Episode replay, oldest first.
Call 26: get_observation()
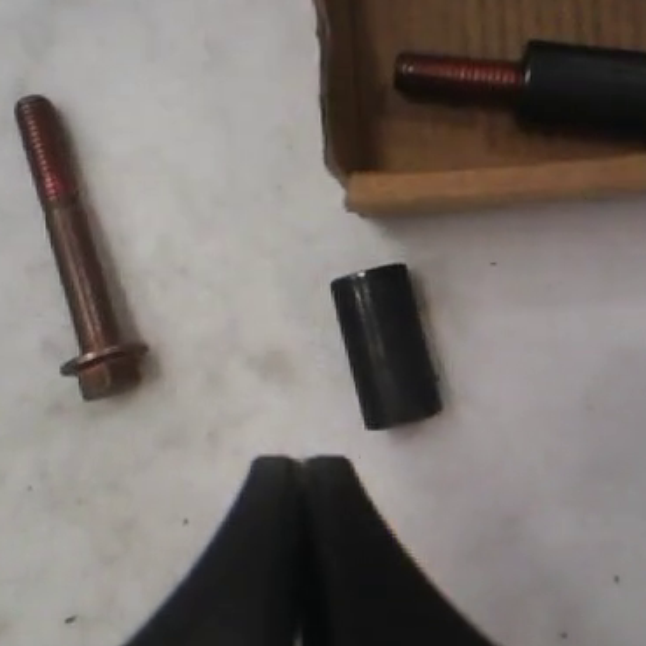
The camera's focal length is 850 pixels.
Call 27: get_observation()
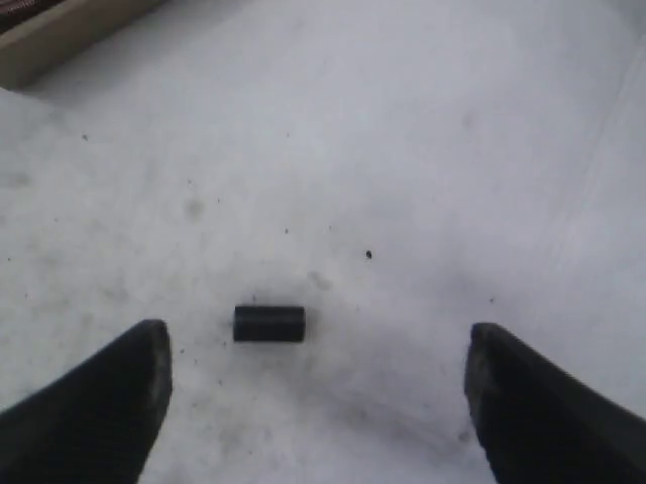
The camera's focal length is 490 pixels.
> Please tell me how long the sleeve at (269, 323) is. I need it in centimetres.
approx. 3.3cm
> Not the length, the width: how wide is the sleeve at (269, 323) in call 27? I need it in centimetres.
approx. 1.7cm
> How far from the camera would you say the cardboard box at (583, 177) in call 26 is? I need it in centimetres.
approx. 15.4cm
